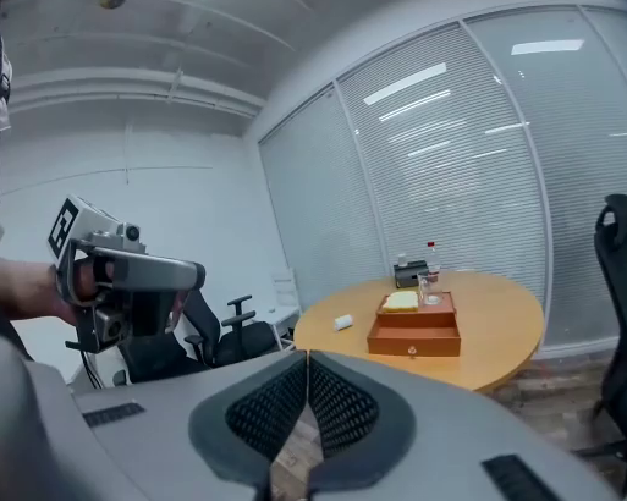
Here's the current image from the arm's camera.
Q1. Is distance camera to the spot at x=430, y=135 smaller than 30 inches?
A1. No.

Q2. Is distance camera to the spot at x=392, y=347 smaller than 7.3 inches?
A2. No.

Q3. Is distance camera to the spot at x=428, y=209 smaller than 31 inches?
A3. No.

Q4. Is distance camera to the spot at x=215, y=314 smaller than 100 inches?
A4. Yes.

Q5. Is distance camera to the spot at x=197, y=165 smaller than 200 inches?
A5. Yes.

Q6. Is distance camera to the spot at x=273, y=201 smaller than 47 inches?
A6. No.

